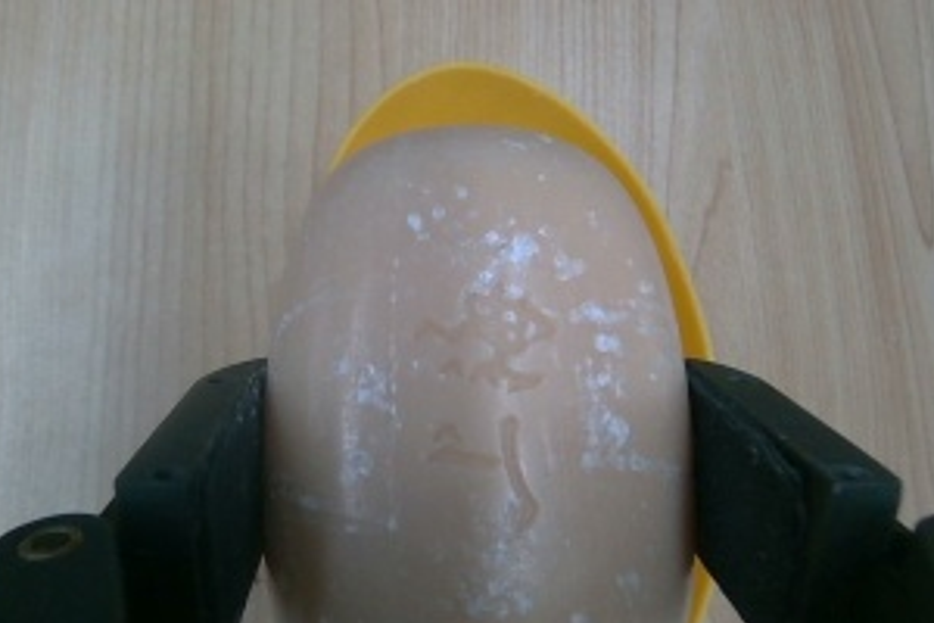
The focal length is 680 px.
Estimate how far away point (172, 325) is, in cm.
18.0
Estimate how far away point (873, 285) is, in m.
0.188
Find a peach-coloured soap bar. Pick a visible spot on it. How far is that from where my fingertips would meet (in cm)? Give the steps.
Where the fingertips would meet: pixel (472, 412), depth ≈ 11.2 cm
Peach-coloured soap bar: pixel (477, 527), depth ≈ 6.9 cm
Forward = object depth - fingertip depth = 6.9 - 11.2 = -4.3 cm
Right of the fingertips ≈ -0.3 cm
Down from the fingertips ≈ 0.9 cm
Distance = sqrt(forward^2 + right^2 + down^2) = sqrt((-4.3)^2 + (-0.3)^2 + 0.9^2) = 4.4 cm
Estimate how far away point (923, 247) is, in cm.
19.0
